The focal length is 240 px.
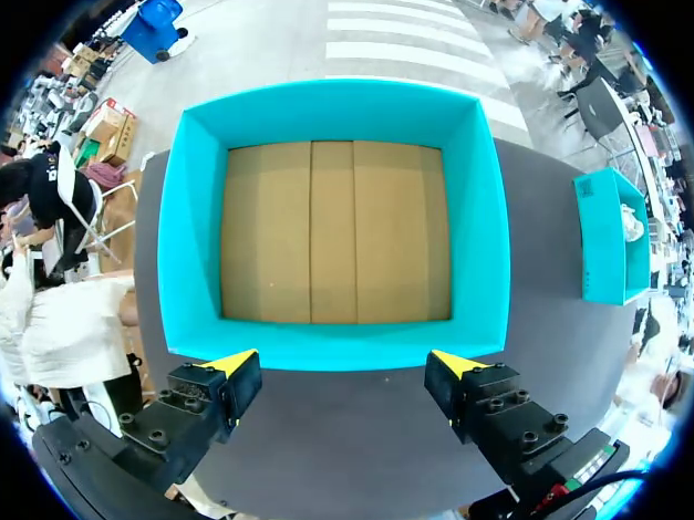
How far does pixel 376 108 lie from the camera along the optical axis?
0.827 feet

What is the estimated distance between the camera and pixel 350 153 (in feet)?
1.095

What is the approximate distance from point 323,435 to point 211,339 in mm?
267

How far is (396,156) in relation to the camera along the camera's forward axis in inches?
13.17

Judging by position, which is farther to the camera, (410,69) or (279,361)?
(410,69)

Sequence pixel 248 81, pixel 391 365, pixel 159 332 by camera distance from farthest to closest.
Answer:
pixel 248 81 > pixel 159 332 > pixel 391 365

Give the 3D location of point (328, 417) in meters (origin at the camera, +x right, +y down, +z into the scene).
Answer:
(-0.032, 0.267, 0.332)

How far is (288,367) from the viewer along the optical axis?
0.637 ft

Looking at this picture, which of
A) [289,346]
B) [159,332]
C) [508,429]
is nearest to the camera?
[508,429]

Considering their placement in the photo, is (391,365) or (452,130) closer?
(391,365)

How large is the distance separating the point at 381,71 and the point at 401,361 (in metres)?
1.575

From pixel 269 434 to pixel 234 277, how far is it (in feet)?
0.981

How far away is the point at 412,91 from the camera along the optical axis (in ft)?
0.688

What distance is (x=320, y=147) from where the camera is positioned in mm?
333

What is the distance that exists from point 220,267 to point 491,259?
14.73 inches

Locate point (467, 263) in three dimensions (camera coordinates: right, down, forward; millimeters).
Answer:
(161, 4, 284)

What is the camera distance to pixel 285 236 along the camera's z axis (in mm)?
331

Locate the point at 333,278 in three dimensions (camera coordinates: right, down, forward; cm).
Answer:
(-1.9, 2.6, 33.0)

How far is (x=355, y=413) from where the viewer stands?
0.333 m

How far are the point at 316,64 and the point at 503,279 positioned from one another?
157.2 centimetres

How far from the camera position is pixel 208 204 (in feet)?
0.960

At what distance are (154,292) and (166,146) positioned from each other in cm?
132.1
